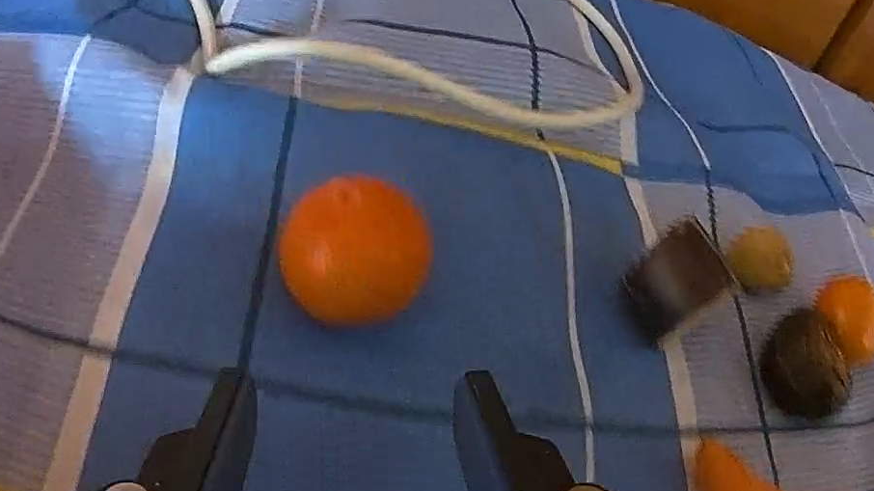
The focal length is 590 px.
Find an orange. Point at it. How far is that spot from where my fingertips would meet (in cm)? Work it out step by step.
Where the fingertips would meet: pixel (350, 380), depth ≈ 13.1 cm
Orange: pixel (355, 247), depth ≈ 14.0 cm
Ahead = object depth − fingertip depth = 14.0 − 13.1 = 0.9 cm
Right of the fingertips ≈ 0.1 cm
Down from the fingertips ≈ -3.0 cm
Straight-line distance = √(ahead² + right² + down²) = √(0.9² + 0.1² + (-3.0)²) = 3.1 cm
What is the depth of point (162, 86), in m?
0.172
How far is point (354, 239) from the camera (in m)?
0.140
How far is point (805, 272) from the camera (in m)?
0.197
